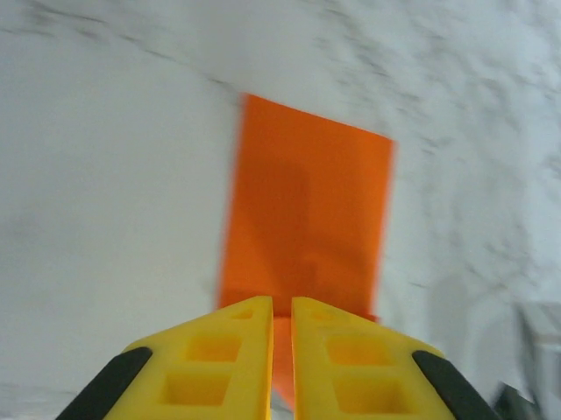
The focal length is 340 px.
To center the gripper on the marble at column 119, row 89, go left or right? Left
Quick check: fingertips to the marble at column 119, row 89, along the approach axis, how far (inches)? Roughly 2.2 inches
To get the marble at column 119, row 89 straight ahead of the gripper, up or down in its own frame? Up
